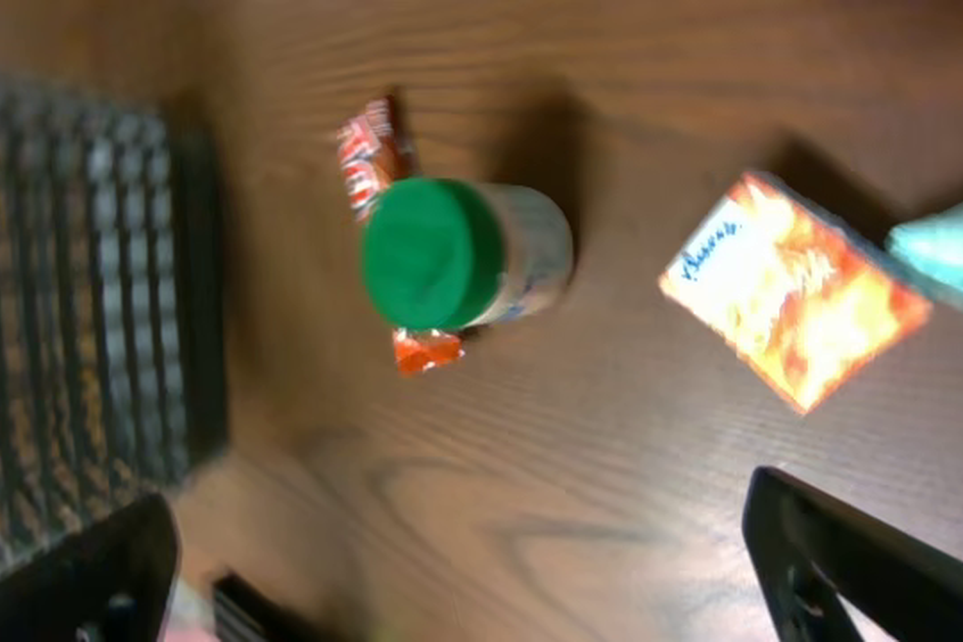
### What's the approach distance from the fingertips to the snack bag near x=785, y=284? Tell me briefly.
Estimated 0.113 metres.

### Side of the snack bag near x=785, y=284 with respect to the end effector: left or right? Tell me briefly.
Right.

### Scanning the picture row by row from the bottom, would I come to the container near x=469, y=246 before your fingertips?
No.

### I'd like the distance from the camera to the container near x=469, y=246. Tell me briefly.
Close to 0.228 metres.

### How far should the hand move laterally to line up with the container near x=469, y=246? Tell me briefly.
Just about 0.008 metres right.

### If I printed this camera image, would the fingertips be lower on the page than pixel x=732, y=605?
No.

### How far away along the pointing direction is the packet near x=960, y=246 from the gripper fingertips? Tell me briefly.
Roughly 0.091 metres.

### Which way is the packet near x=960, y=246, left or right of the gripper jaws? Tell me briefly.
The packet near x=960, y=246? right.

